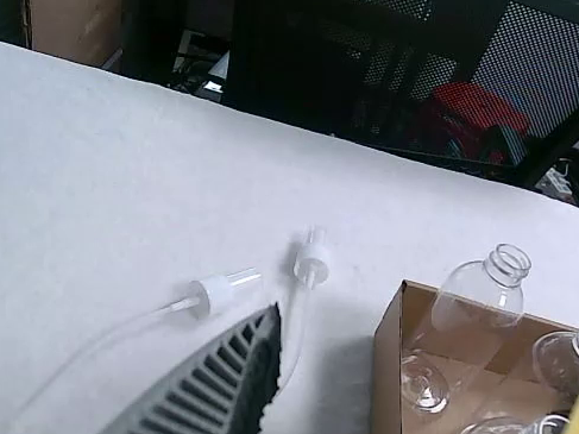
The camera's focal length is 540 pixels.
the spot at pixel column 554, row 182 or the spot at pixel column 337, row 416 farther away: spot at pixel column 554, row 182
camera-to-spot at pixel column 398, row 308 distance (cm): 30.1
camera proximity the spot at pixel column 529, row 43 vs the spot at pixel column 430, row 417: spot at pixel column 430, row 417
